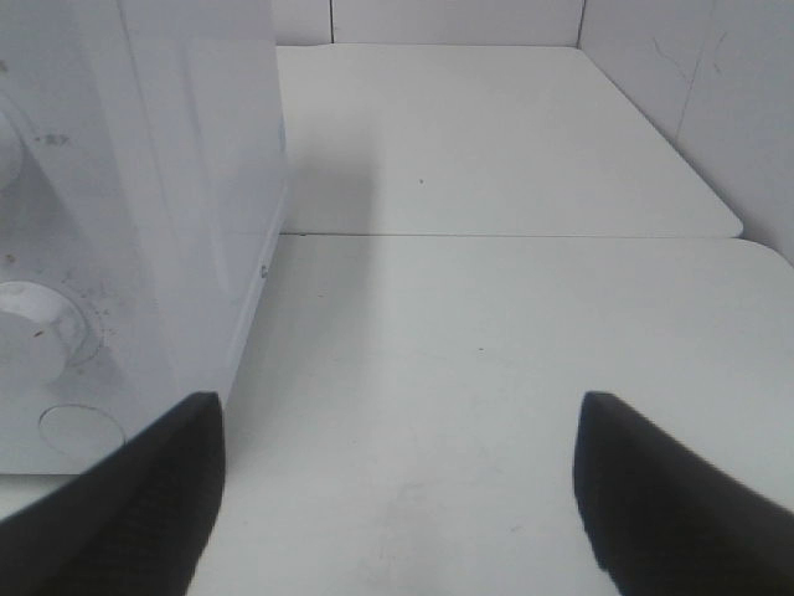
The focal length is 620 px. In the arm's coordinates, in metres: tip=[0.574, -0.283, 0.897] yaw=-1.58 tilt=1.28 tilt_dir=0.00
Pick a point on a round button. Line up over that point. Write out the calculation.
Round button: pixel (42, 328)
Going straight down, the gripper lands: below the image
Gap right in the image ≈ -0.122 m
Gap up in the image ≈ 0.087 m
Image right, in the arm's axes = (cos(yaw), sin(yaw)) = (cos(-1.58), sin(-1.58)) = (-0.009, -1.000)
Image up, in the arm's axes = (-sin(yaw), cos(yaw)) = (1.000, -0.009)
Move = gap right × image right + gap up × image up = -0.122 × (-0.009, -1.000) + 0.087 × (1.000, -0.009) = (0.088, 0.121) m
New position = tip + move = (0.574, -0.283) + (0.088, 0.121) = (0.662, -0.162) m
Length of the move = √(0.088² + 0.121²) = 0.150 m
Lined up already (within 0.02 m)? 0.150 ≥ 0.02, so no
